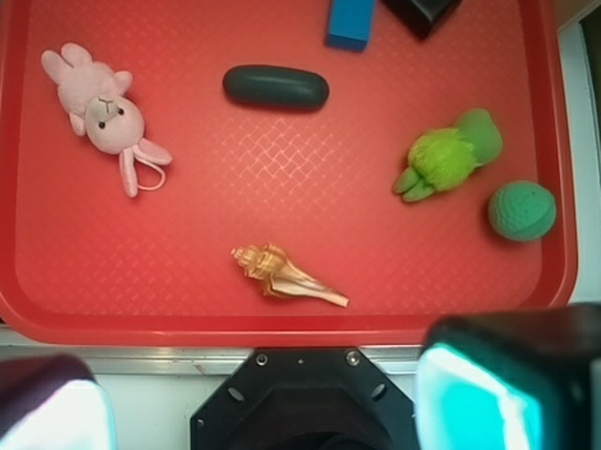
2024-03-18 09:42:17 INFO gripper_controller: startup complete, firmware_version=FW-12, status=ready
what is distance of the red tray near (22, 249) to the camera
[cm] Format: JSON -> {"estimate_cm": 27.4}
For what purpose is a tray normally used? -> A tray is normally used for holding or carrying items.
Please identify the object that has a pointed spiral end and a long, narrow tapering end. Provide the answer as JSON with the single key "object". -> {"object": "seashell"}
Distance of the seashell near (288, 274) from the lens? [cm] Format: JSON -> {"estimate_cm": 27.0}
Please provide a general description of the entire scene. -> A red tray with a textured surface holds several small objects spaced apart from one another. These include a pink plush rabbit, a dark rounded cylinder, a spiral seashell, a green fuzzy toy, a green ball, and blue and black blocks. Parts of a dark gripper are visible along the lower edge of the view.
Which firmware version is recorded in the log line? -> FW-12
